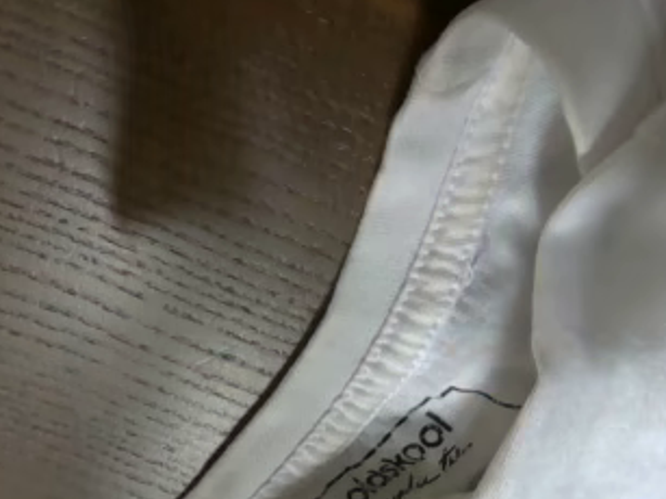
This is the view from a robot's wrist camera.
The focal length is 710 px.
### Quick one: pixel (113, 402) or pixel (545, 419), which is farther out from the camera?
Pixel (113, 402).

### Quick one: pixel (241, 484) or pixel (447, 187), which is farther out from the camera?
Pixel (241, 484).

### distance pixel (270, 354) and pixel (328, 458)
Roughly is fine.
29 mm.

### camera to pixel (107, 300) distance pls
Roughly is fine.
143 mm.

